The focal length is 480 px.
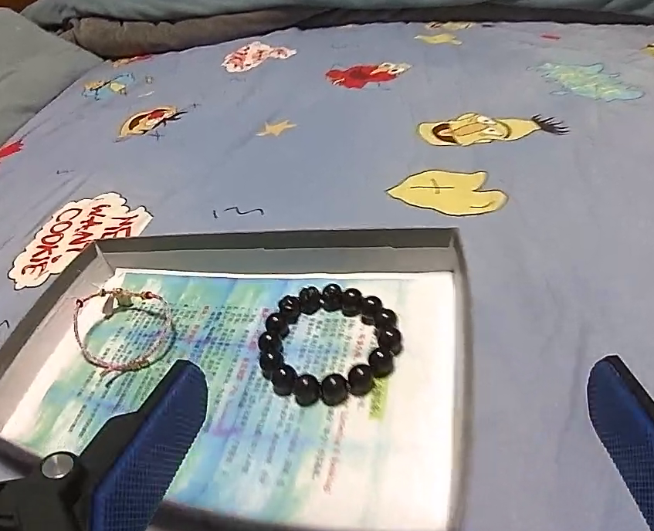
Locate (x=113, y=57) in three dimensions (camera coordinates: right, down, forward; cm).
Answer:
(-59.5, -54.1, 110.3)

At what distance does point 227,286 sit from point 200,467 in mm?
143

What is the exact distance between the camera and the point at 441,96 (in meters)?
0.572

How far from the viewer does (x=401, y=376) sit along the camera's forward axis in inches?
9.72

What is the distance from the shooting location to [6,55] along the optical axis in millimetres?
890

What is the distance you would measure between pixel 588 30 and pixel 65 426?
1.050 metres

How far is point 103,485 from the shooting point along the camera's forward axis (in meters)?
0.070

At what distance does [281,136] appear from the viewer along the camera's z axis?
1.771 ft

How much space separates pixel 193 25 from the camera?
1033 mm

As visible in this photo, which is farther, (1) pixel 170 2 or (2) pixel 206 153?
(1) pixel 170 2

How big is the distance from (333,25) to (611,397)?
1104 mm

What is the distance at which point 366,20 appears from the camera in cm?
99.3

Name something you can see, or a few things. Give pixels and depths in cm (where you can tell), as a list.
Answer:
- black bead bracelet (331,343)
- blue cartoon bedspread (592,99): 50.1 cm
- grey tray (461,314)

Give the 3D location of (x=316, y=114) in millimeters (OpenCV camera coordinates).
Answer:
(-15, -189, 578)

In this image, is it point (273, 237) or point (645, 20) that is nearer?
point (273, 237)

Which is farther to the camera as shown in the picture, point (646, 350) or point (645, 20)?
point (645, 20)

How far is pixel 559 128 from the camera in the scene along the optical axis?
44.9 cm

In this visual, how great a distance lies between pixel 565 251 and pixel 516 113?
26.6cm
